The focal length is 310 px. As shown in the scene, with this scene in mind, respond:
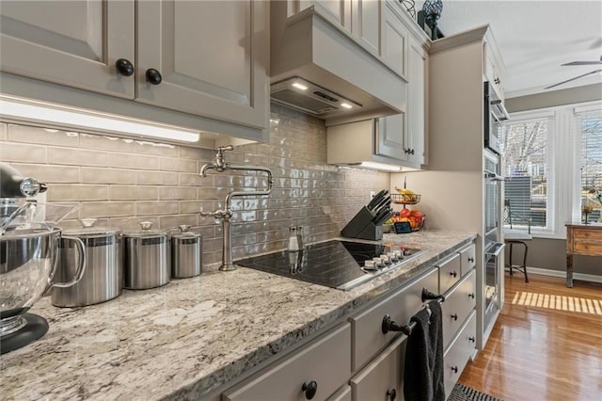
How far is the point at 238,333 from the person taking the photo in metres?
0.64

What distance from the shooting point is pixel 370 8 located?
1.47 meters

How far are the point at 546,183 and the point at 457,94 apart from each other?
311 centimetres

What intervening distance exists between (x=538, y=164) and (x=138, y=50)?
210 inches

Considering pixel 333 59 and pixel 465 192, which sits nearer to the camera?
pixel 333 59

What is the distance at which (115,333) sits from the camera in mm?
630

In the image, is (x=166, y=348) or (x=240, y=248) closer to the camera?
(x=166, y=348)

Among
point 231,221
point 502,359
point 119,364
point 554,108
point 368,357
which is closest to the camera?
point 119,364

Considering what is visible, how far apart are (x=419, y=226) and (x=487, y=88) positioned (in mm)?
1143

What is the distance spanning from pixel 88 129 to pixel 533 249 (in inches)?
216

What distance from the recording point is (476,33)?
225 centimetres

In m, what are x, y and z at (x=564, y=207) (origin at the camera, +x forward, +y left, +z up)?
(4.22, -3.65, -0.10)

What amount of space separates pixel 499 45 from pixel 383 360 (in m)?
3.60

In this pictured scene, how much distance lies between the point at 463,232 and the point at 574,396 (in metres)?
1.13

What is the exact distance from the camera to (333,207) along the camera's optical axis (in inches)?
80.6

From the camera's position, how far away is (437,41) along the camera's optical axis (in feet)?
7.88

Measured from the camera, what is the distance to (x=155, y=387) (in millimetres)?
455

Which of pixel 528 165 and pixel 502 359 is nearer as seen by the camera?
pixel 502 359

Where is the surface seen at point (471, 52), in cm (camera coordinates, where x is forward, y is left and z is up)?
(230, -129, 112)

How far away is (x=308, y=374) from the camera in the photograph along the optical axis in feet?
2.36

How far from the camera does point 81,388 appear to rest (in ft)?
1.48

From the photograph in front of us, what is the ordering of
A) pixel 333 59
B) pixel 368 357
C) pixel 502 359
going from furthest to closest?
pixel 502 359 → pixel 333 59 → pixel 368 357

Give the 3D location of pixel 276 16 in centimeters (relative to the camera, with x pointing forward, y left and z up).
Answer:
(113, 9, 68)
